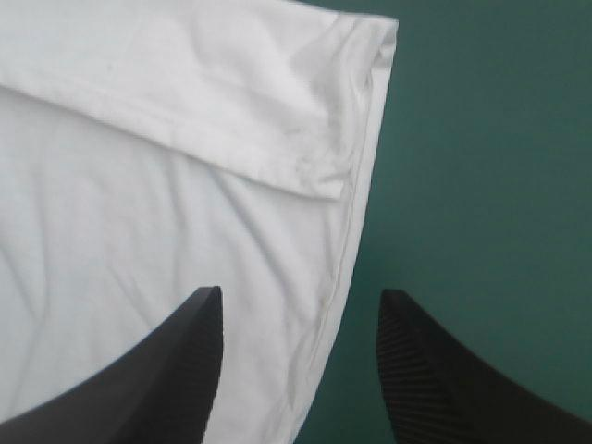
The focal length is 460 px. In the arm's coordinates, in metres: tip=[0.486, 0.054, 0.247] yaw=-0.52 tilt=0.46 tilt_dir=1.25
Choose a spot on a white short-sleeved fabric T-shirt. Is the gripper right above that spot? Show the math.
White short-sleeved fabric T-shirt: at (188, 141)
Where the gripper would land: (321, 275)
Offset right in the image ≈ -0.087 m
Offset up in the image ≈ 0.085 m
Image right, in the arm's axes = (cos(yaw), sin(yaw)) = (cos(-0.52), sin(-0.52)) = (0.868, -0.497)
Image up, in the arm's axes = (-sin(yaw), cos(yaw)) = (0.497, 0.868)
Move = offset right · image right + offset up · image up = -0.087 · (0.868, -0.497) + 0.085 · (0.497, 0.868) = (-0.033, 0.117) m
Goal = tip + move = (0.486, 0.054) + (-0.033, 0.117) = (0.453, 0.171) m
Length of the move = √((-0.033)² + 0.117²) = 0.122 m
Lined up (within 0.02 m)? 0.122 ≥ 0.02, so no
